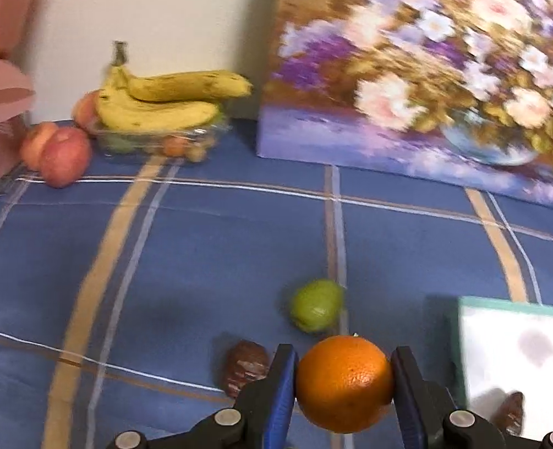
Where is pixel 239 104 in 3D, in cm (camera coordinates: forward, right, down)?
(48.3, -6.0, -17.9)

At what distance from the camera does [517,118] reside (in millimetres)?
358

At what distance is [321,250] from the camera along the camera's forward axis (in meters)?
0.326

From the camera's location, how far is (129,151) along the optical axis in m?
0.417

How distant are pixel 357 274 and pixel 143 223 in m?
0.227

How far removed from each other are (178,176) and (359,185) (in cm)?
22.1

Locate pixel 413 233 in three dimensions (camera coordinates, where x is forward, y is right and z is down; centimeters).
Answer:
(35.1, 15.0, 0.8)

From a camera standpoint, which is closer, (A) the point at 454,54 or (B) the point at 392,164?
(A) the point at 454,54

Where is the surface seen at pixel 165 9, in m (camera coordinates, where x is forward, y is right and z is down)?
(0.381, -0.165, -0.296)

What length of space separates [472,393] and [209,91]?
42.6cm

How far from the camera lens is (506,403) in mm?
198

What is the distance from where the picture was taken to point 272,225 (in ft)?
1.135

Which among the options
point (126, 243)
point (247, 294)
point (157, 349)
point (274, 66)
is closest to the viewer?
point (157, 349)

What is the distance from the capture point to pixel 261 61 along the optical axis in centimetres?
43.6

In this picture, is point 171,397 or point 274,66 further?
point 274,66

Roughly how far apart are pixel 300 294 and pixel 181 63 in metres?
0.369

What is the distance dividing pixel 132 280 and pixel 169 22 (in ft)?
1.127

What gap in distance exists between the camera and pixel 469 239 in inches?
13.74

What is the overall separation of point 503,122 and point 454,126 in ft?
0.245

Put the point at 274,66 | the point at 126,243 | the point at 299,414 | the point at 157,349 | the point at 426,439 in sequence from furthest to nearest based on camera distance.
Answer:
the point at 274,66, the point at 126,243, the point at 157,349, the point at 299,414, the point at 426,439

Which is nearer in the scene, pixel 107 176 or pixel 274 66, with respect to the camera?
pixel 274 66

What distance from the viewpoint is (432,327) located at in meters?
0.271

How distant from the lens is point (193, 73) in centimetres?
38.9
